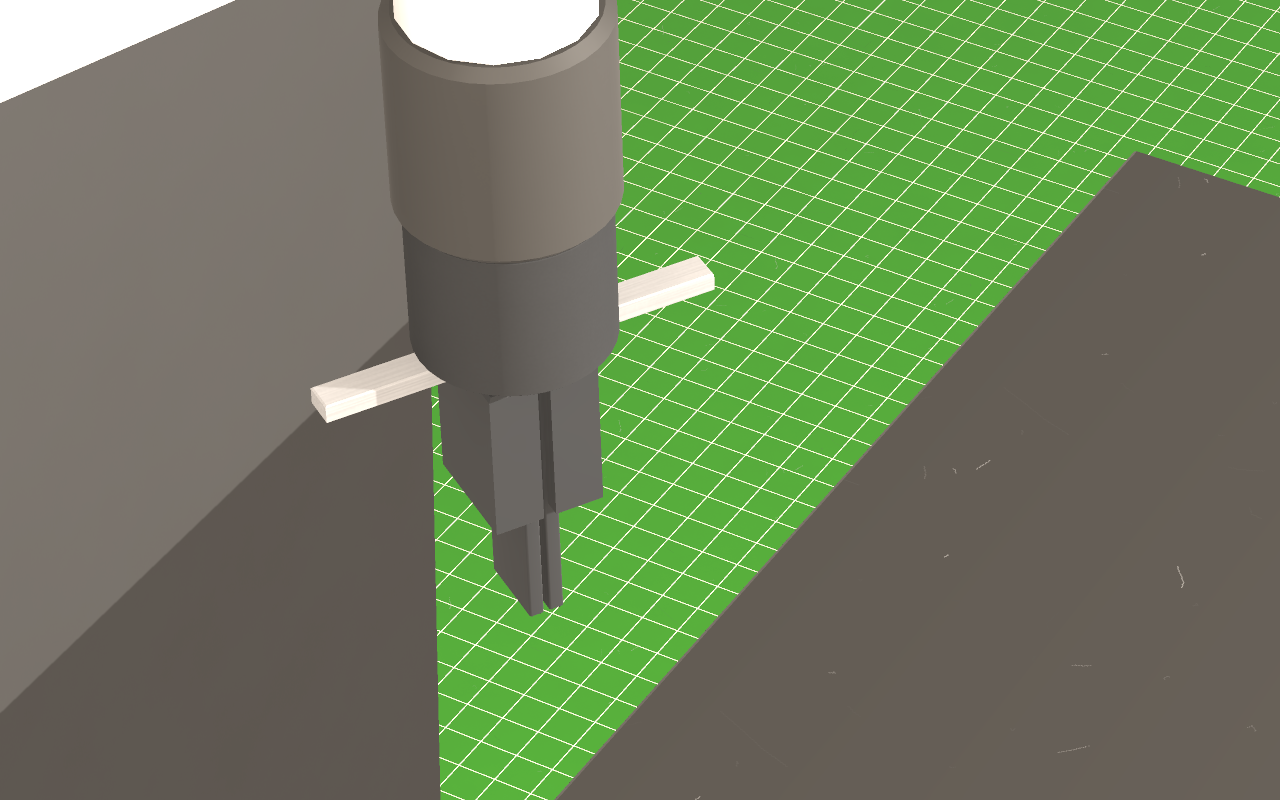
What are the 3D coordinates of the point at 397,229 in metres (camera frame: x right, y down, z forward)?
(-0.100, -0.071, 2.178)

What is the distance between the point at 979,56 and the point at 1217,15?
0.17 metres

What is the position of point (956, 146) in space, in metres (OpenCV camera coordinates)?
(0.208, -0.167, 3.466)

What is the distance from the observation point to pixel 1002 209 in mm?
3410

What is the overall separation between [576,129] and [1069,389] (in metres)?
0.54

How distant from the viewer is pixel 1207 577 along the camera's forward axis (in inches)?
69.66

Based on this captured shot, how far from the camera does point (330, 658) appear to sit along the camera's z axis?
7.383 ft

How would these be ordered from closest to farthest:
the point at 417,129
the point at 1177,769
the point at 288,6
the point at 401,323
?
the point at 417,129 → the point at 1177,769 → the point at 288,6 → the point at 401,323

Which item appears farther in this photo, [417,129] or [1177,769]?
[1177,769]

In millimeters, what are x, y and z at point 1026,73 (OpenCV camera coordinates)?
(259, -219, 3535)

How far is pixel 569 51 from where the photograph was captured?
1.33 m

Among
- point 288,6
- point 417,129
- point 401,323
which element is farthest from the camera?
point 401,323

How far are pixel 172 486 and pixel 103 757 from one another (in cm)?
11.4

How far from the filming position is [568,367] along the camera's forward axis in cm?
139.4

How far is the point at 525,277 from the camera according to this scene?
1.37 meters

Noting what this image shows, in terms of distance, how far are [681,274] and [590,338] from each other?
49 mm

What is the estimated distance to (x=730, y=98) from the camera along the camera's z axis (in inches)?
138.15

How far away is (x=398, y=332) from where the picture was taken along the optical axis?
2209 millimetres

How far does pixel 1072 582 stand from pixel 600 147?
0.46 m

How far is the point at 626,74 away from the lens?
11.585 ft

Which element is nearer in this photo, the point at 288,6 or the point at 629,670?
the point at 288,6

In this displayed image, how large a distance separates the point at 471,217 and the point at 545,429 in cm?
9.2
